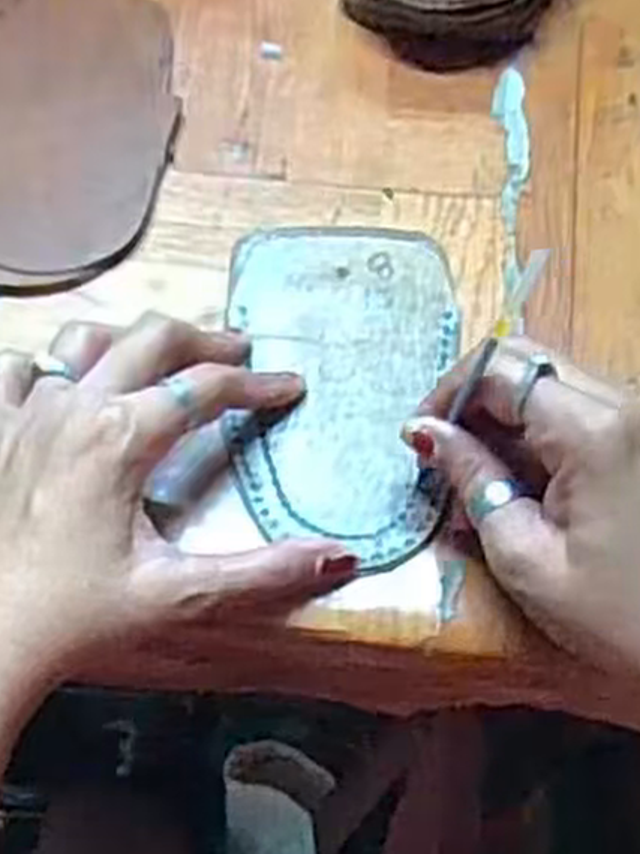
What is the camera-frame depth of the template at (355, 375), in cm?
44.1
